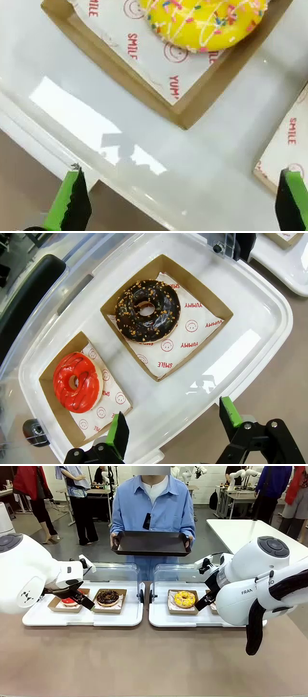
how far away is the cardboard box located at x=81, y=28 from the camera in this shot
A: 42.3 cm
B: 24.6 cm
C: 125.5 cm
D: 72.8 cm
B

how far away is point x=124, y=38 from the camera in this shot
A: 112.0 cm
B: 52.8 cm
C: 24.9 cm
C

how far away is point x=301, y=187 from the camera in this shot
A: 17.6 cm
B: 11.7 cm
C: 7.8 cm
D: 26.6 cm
B

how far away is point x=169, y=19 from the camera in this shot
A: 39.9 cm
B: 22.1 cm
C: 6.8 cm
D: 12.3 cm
B

